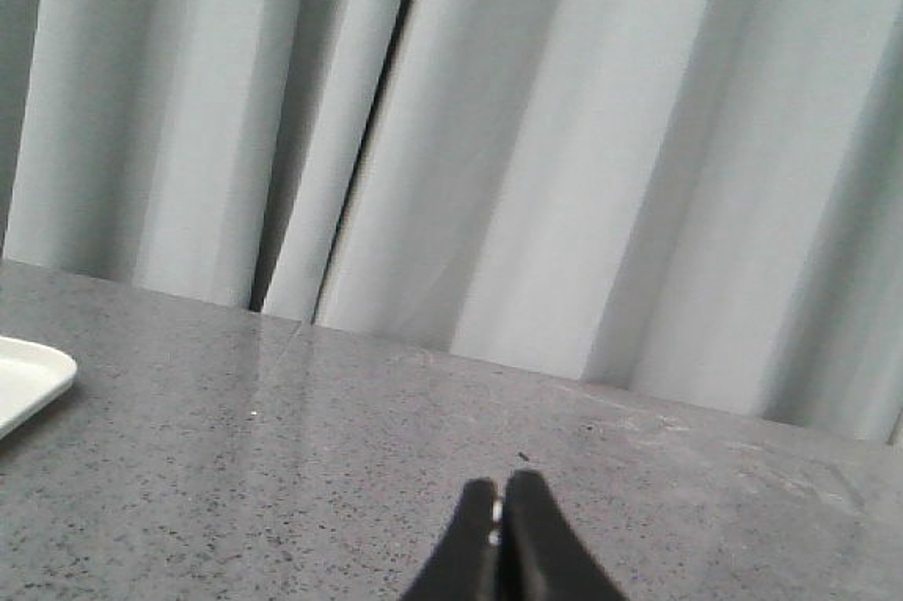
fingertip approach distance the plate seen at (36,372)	28 cm.
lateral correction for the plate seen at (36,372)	Left.
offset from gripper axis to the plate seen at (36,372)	Left by 25 cm, then down by 10 cm.
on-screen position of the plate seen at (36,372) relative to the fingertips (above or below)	Above.
